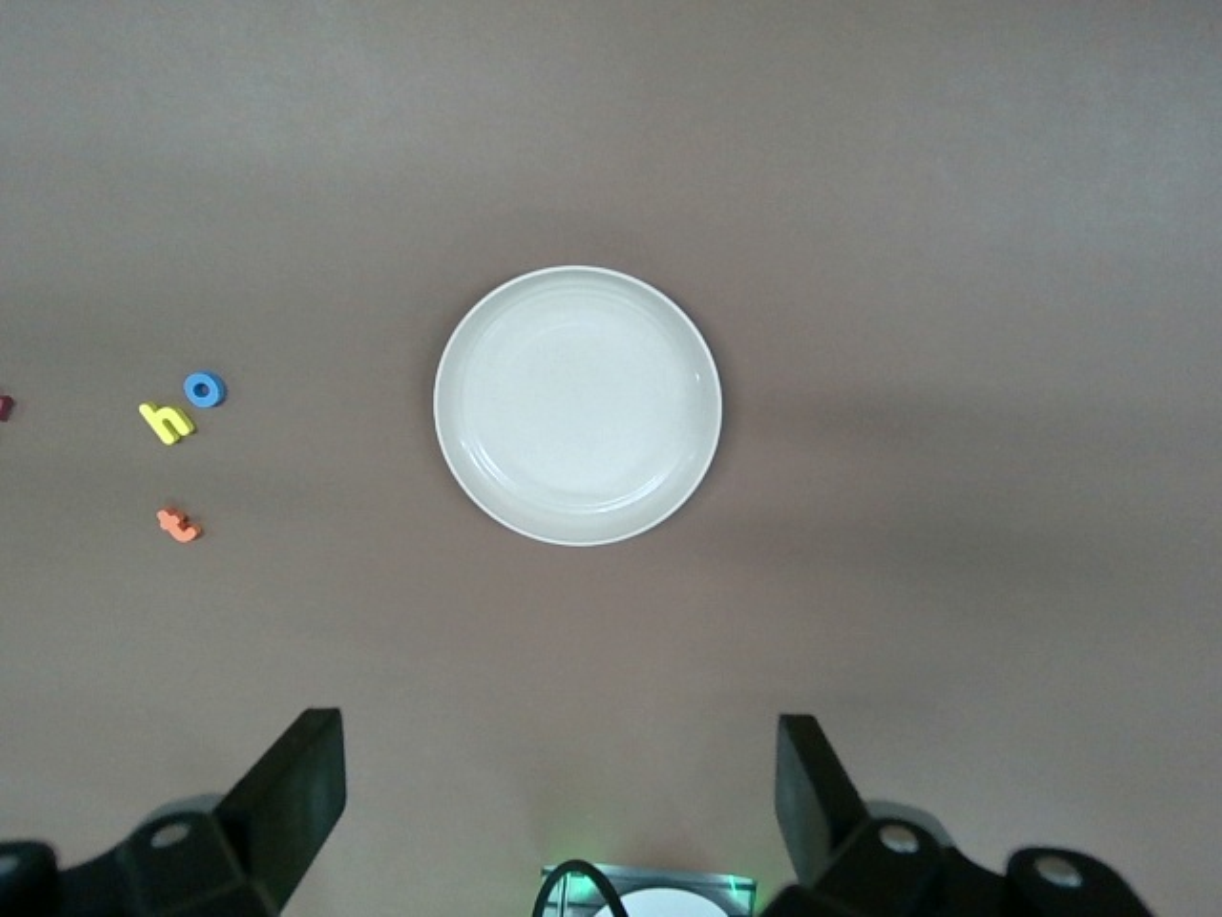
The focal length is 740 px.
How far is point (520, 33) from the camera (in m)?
0.460
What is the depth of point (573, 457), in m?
0.544
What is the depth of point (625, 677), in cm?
60.6
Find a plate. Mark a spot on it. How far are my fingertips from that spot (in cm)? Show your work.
Where the fingertips would meet: at (567, 730), depth ~ 16.4 cm
Plate: at (579, 390), depth ~ 52.7 cm
Ahead = object depth - fingertip depth = 52.7 - 16.4 = 36.3 cm
Right of the fingertips ~ -1.5 cm
Down from the fingertips ~ -11.0 cm
Total distance = sqrt(ahead**2 + right**2 + down**2) = sqrt(36.3**2 + (-1.5)**2 + (-11.0)**2) = 38.0 cm
